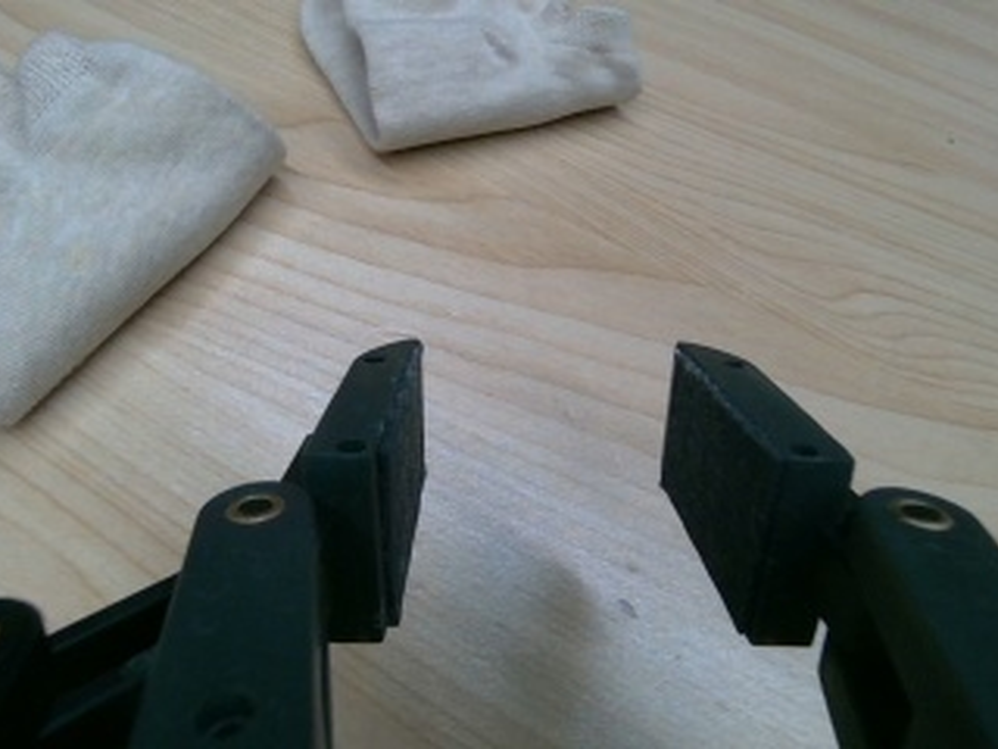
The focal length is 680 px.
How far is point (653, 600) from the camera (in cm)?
12.6
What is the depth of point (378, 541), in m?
0.07
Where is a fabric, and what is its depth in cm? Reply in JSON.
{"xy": [444, 70], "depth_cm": 17.5}
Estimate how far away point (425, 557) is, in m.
0.12
